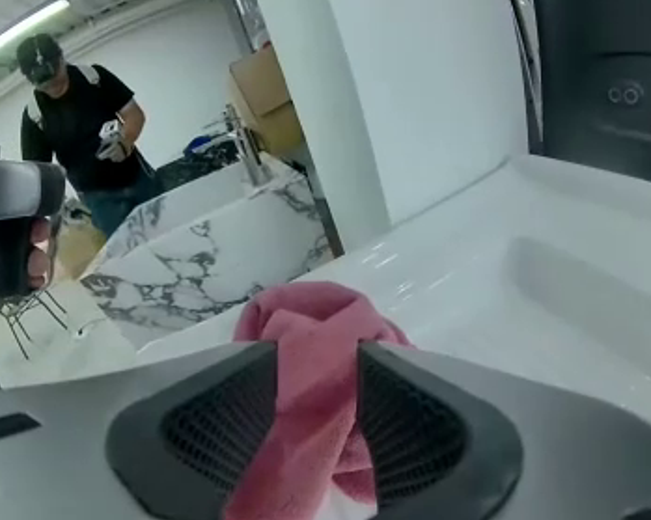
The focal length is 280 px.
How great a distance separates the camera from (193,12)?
2.28 meters

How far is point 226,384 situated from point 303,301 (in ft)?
0.37

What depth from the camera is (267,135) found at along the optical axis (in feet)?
3.93

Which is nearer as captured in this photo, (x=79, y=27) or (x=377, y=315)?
(x=377, y=315)

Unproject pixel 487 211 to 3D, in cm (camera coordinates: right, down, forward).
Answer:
(16.6, -4.5, 26.4)

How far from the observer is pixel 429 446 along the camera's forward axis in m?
0.07

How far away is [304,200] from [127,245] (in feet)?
1.45

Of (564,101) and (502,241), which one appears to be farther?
(564,101)

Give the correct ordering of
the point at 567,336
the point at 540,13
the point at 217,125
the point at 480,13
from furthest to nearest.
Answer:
the point at 217,125
the point at 540,13
the point at 480,13
the point at 567,336

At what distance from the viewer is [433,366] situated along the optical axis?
0.09 m

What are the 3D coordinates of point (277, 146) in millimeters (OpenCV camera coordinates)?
(-230, -532, 1243)

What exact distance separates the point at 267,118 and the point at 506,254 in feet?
3.94

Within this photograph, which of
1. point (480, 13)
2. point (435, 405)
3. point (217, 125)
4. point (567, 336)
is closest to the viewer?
point (435, 405)

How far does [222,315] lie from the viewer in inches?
9.94

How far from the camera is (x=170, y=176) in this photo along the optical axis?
1169mm

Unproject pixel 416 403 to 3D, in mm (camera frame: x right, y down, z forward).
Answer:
(27, 43, 80)

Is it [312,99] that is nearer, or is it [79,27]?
[312,99]

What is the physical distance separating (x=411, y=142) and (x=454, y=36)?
123 mm

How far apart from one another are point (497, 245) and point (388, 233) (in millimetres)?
102

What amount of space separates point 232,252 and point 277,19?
38.4 centimetres

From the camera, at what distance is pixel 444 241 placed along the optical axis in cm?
25.7

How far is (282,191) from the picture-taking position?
486 millimetres

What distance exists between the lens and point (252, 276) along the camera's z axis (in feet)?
1.77
